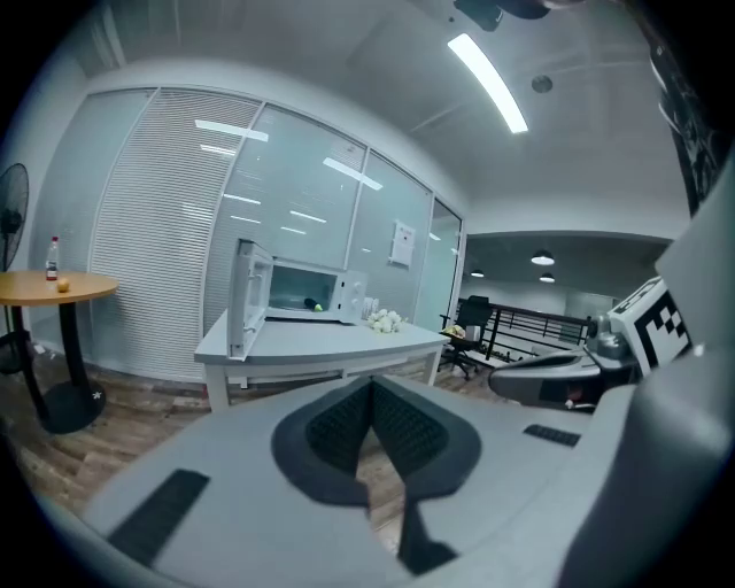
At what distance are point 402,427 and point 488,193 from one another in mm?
3584

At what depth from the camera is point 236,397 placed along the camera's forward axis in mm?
974

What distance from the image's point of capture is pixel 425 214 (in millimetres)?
2035

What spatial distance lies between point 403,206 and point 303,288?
60.95 inches

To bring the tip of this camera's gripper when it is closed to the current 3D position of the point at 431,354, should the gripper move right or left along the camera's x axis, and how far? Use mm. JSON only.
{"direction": "right", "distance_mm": 318}

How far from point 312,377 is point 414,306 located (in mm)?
1414

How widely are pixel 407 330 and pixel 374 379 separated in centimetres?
83.4

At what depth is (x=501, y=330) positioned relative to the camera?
309.0cm

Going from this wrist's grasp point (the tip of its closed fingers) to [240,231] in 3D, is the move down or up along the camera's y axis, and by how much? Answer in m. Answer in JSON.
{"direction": "up", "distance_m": 0.494}

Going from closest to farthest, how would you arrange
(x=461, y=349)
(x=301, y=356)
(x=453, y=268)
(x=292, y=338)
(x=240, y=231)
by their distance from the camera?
(x=301, y=356) < (x=292, y=338) < (x=240, y=231) < (x=461, y=349) < (x=453, y=268)

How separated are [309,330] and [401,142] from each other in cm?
232.7

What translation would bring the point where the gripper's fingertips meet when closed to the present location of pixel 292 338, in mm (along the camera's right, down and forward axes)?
(-246, 88, 398)

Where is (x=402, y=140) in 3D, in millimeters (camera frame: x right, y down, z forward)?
(419, -1879, 1700)

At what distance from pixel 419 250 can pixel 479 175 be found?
2196mm

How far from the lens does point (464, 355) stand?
228.5 cm

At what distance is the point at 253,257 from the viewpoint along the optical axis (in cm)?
30.3

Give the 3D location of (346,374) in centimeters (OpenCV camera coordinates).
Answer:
(-21.8, 80.5, 160.3)

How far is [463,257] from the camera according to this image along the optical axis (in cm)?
268.7

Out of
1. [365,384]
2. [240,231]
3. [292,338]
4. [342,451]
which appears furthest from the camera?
[240,231]

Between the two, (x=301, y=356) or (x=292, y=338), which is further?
(x=292, y=338)

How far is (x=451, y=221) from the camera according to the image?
2.48 m

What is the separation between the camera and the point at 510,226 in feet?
6.88

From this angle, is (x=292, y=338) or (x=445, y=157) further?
(x=445, y=157)

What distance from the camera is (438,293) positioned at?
8.025ft

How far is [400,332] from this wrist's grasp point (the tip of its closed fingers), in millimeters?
743

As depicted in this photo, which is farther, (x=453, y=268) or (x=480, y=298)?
(x=453, y=268)

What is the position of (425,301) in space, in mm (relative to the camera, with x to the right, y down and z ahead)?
(776, 110, 2285)
